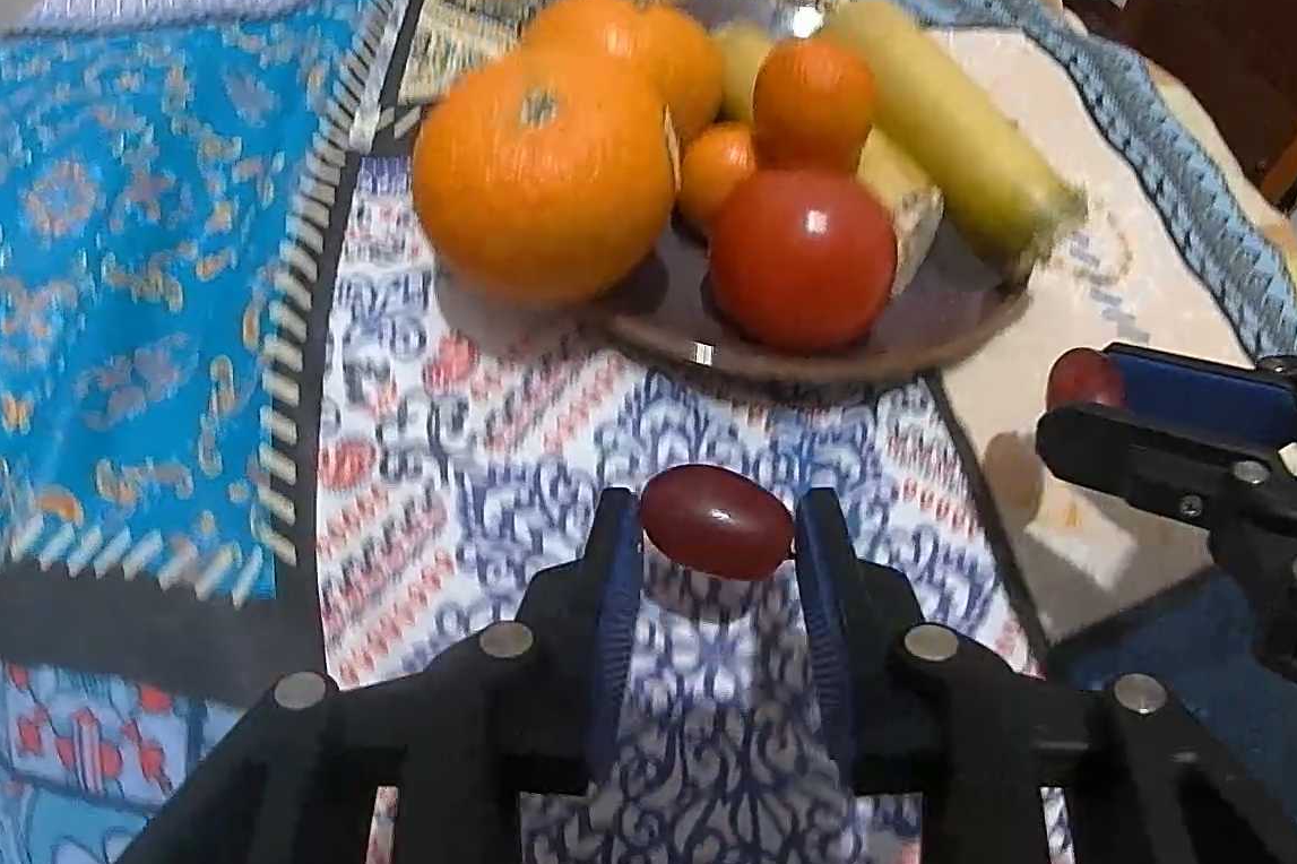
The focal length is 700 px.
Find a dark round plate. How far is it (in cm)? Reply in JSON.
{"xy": [949, 346], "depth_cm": 18.2}
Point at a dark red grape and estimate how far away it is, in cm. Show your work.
Pixel: (717, 538)
Endpoints: (696, 573), (738, 473)
Apparent size = √((738 − 696)² + (573 − 473)²) = 108 px
Real size ≈ 1.9 cm
Depth = focal length × real size / apparent size = 700 × 1.9 / 108 = 12.3 cm
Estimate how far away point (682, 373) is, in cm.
18.5
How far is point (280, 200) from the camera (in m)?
0.18
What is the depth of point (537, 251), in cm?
14.2
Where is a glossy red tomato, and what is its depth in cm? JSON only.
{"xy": [802, 261], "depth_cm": 16.1}
